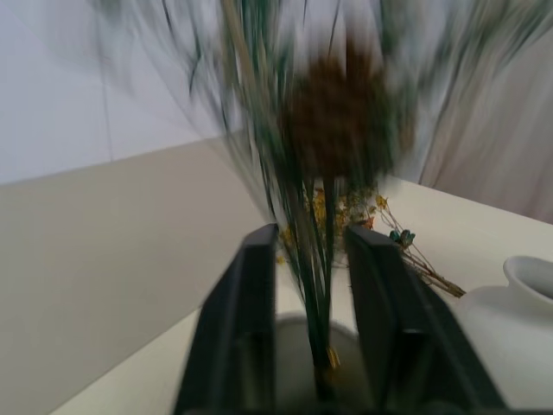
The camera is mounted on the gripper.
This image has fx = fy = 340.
camera to the surface at column 515, row 283 distance pls
Measure in cm. No need to be exact. Leave out the unit.
Answer: 20
camera to the surface at column 310, row 217 distance pls
Measure in cm. No need to be exact. Leave out the unit.
Answer: 11
camera to the surface at column 270, row 226 distance pls
Measure in cm. No need to be exact. Leave out the unit.
Answer: 10
camera to the stems at column 316, row 284 distance pls
Measure in cm. No need to be exact. Leave out the unit.
Answer: 12
camera to the surface at column 97, row 60 distance pls
Measure in cm. No need to be exact. Leave out the unit.
Answer: 49
camera to the surface at column 82, row 77 distance pls
Measure in cm. No need to be exact. Leave out the unit.
Answer: 48
What's the depth to the surface at column 250, row 32? Measure in cm. No need to be exact. Leave out the unit.
Answer: 10
Estimate the distance between the camera and the surface at column 471, row 114. Measure in cm. No need to be exact. Leave out the unit.
Answer: 101
